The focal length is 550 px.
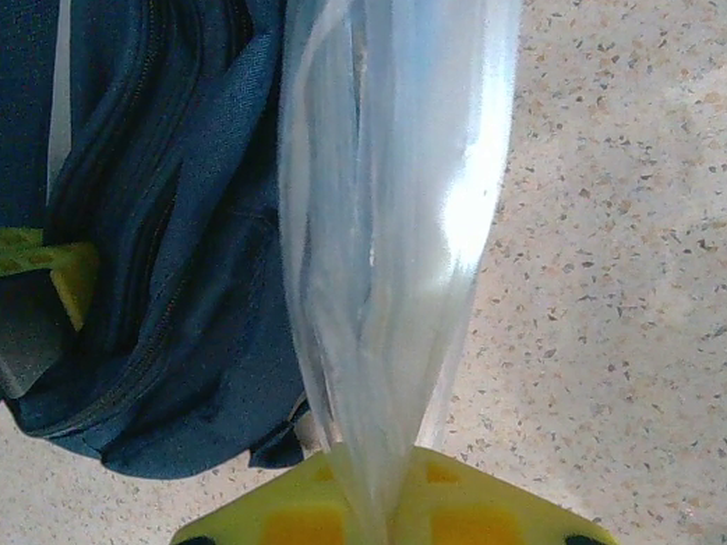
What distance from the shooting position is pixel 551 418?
0.192 m

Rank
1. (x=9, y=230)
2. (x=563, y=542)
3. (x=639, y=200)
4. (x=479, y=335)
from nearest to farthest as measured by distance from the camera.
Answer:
(x=563, y=542) < (x=639, y=200) < (x=479, y=335) < (x=9, y=230)

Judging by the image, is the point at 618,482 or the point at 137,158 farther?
the point at 137,158

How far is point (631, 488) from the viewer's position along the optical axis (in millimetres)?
178

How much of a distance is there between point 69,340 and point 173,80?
0.121 metres

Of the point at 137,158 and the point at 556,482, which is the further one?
the point at 137,158

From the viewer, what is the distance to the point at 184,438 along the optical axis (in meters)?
0.233

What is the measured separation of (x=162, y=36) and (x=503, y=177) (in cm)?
14.0

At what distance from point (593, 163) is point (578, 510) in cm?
12.1

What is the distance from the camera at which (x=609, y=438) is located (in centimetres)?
18.2

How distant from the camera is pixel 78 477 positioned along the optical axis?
354 mm

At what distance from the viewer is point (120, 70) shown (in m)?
0.214

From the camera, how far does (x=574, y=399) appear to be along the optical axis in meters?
0.188

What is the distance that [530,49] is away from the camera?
195mm

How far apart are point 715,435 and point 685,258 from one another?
56 mm

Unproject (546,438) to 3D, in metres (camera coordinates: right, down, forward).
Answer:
(0.066, 0.060, 0.193)

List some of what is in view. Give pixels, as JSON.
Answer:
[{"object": "clear pouch", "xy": [392, 213]}]

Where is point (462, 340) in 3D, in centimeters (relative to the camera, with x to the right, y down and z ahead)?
(3.8, 2.6, 21.0)
